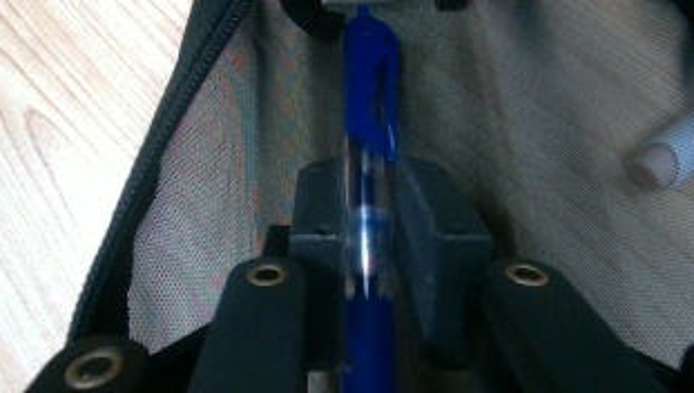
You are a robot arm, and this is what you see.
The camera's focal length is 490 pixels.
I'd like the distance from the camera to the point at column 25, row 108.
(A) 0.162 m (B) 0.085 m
A
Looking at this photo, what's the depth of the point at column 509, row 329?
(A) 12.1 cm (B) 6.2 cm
B
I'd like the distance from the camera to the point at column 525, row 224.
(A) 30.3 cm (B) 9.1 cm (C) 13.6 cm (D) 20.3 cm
C
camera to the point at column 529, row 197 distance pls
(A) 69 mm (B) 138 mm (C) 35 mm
B
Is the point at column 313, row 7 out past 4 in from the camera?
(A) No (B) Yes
B
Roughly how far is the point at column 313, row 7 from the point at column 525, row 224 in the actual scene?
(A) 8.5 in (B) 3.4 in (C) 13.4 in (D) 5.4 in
B
